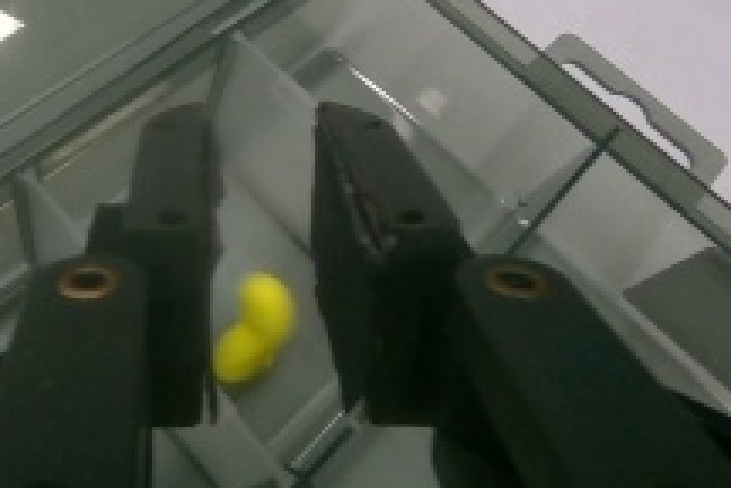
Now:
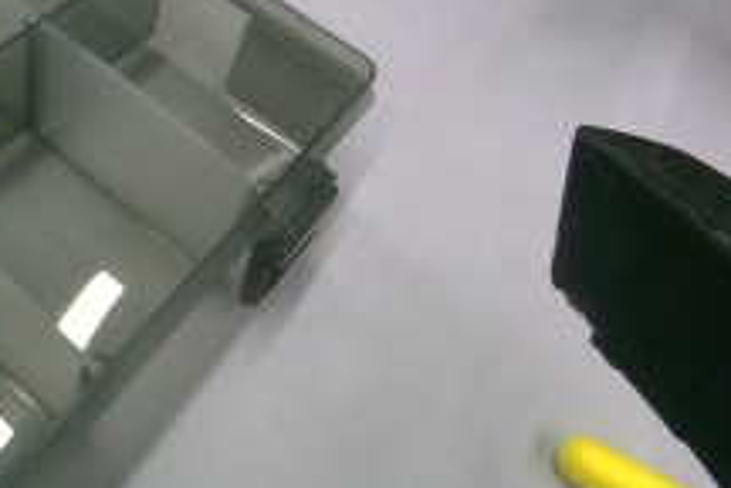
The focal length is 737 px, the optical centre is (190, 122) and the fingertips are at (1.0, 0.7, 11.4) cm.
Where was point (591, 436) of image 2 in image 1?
out of view
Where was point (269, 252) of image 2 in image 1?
out of view
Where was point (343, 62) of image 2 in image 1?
out of view
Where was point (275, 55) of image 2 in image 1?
out of view
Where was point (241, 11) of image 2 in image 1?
[700, 235]
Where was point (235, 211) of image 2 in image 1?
out of view
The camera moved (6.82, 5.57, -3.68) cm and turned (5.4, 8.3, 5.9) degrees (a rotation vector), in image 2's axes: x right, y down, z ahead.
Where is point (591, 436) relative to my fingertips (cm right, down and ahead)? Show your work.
Match in image 1: out of view, so can't triangulate
Depth ≈ 17.5 cm
Right of the camera = (x − centre x) × depth / focal length = (591 − 190) × 17.5 / 737 = 9.5 cm
Down from the camera = (y − centre y) × depth / focal length = (436 − 122) × 17.5 / 737 = 7.5 cm
Offset = (right, down, depth) − fingertips = (9.5, 7.5, 17.5) − (1.0, 0.7, 11.4) = (8.5, 6.8, 6.1) cm
Between the fingers? no
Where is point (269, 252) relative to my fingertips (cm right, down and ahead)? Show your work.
Match in image 1: out of view, so can't triangulate
Depth ≈ 15.6 cm
Right of the camera = (x − centre x) × depth / focal length = (269 − 190) × 15.6 / 737 = 1.7 cm
Down from the camera = (y − centre y) × depth / focal length = (252 − 122) × 15.6 / 737 = 2.8 cm
Offset = (right, down, depth) − fingertips = (1.7, 2.8, 15.6) − (1.0, 0.7, 11.4) = (0.7, 2.1, 4.2) cm
Between the fingers? no
